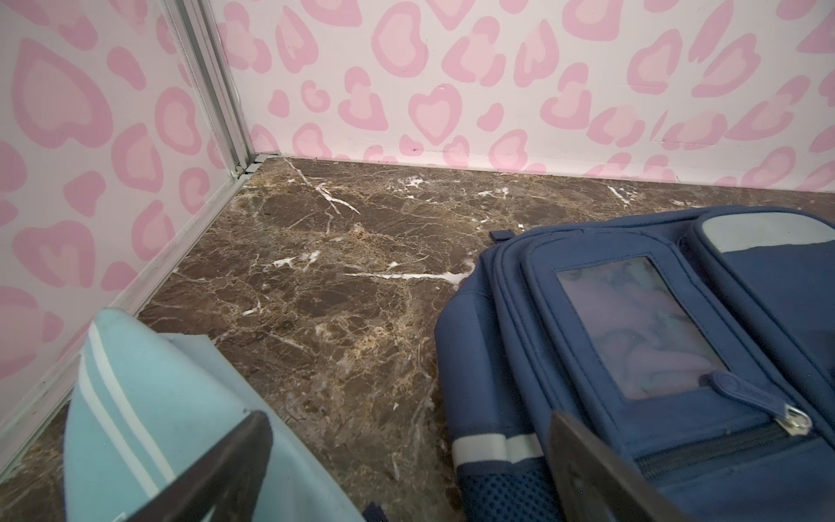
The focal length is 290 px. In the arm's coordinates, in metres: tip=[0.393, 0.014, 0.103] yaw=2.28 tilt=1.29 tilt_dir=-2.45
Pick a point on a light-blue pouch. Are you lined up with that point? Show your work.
Light-blue pouch: at (149, 397)
Spot straight below the gripper: (397, 499)
Error right in the image ≈ -0.112 m
Error up in the image ≈ 0.024 m
Image right, in the arm's axes = (cos(yaw), sin(yaw)) = (cos(2.28), sin(2.28)) = (-0.651, 0.759)
Image up, in the arm's axes = (-sin(yaw), cos(yaw)) = (-0.759, -0.651)
Move = error right × image right + error up × image up = -0.112 × (-0.651, 0.759) + 0.024 × (-0.759, -0.651) = (0.055, -0.101) m
New position = tip + move = (0.393, 0.014) + (0.055, -0.101) = (0.448, -0.087) m
Distance to move = √(0.055² + (-0.101)²) = 0.115 m
Lined up (within 0.02 m)? 0.115 ≥ 0.02, so no
